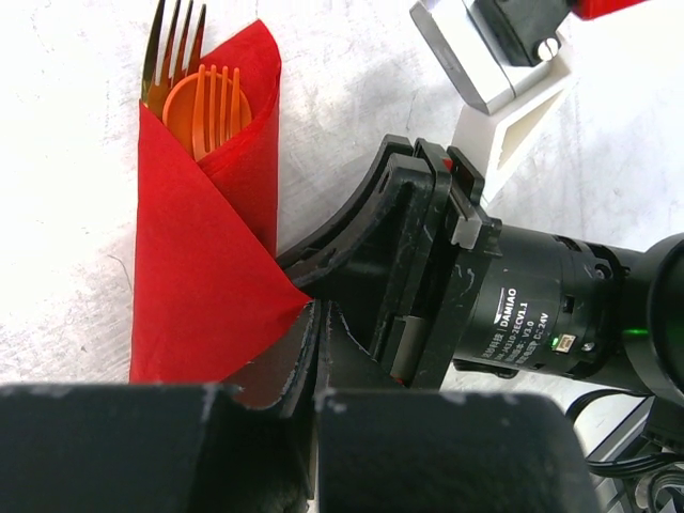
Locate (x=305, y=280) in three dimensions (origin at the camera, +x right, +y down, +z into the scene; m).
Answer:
(-0.012, 0.007, 0.150)

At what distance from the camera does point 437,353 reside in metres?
0.141

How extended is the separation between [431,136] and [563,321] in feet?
0.473

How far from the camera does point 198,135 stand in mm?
184

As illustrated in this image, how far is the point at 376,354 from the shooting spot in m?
0.150

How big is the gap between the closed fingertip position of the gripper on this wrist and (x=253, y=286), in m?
0.032

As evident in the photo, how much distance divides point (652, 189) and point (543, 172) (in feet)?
0.404

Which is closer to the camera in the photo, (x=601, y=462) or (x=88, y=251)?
(x=88, y=251)

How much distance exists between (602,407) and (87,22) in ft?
1.364

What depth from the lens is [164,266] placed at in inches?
6.41

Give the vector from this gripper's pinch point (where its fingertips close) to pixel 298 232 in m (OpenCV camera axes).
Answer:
(-0.017, -0.032, 0.073)

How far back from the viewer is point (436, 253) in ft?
0.449

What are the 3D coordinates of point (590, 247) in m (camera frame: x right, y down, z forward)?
(0.095, -0.005, 0.158)

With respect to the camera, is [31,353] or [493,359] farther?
[31,353]

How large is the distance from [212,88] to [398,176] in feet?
0.355

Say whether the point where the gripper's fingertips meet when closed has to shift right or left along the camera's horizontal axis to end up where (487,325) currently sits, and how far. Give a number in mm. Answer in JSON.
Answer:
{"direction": "right", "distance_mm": 56}

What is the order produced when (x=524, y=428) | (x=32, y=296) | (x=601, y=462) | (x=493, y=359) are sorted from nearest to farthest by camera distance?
(x=524, y=428) < (x=493, y=359) < (x=32, y=296) < (x=601, y=462)

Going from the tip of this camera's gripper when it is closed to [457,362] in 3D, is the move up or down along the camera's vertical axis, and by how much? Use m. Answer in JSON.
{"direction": "down", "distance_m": 0.025}

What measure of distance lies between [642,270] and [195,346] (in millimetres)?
165

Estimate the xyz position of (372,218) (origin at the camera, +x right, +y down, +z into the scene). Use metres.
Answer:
(0.010, -0.013, 0.131)

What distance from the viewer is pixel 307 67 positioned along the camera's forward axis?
8.56 inches

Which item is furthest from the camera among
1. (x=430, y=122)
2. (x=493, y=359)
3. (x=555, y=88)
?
(x=430, y=122)

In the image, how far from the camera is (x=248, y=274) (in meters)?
0.163

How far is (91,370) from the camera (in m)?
0.188

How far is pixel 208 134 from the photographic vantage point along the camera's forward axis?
187 mm

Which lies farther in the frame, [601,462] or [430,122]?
[601,462]

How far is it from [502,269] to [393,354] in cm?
4.7
